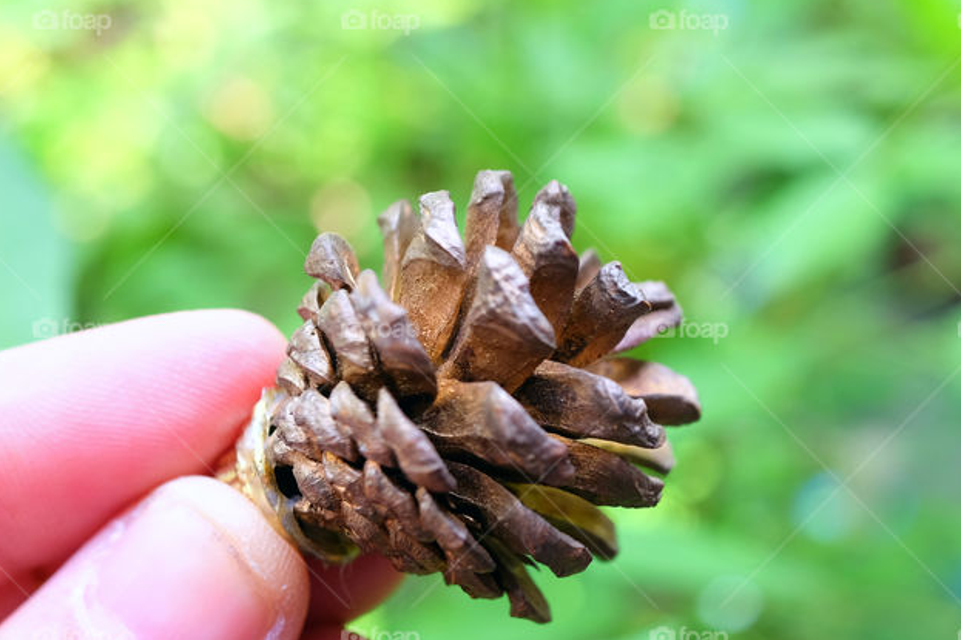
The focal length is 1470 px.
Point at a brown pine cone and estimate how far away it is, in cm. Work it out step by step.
Location: (468, 398)
Opposite edges: (250, 491), (676, 306)
Size in pixels = √((676 - 250)² + (491 - 306)²) = 464 px
True size ≈ 3.4 cm
Depth = focal length × true size / size in pixels = 1470 × 3.4 / 464 = 10.8 cm
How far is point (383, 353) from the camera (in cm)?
10.4
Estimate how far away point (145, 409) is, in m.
0.13
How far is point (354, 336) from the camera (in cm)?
10.5
